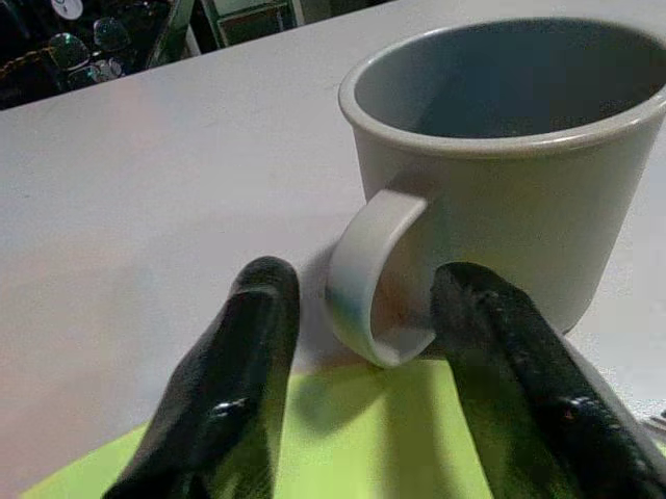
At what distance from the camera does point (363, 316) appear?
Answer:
10.0 cm from the camera.
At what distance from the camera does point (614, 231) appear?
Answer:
11.3 cm from the camera.
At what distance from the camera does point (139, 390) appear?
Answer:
15.1 cm from the camera.
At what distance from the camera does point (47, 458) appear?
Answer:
13.7 cm from the camera.
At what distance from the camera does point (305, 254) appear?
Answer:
18.5 cm from the camera.
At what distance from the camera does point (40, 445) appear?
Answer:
14.1 cm from the camera.
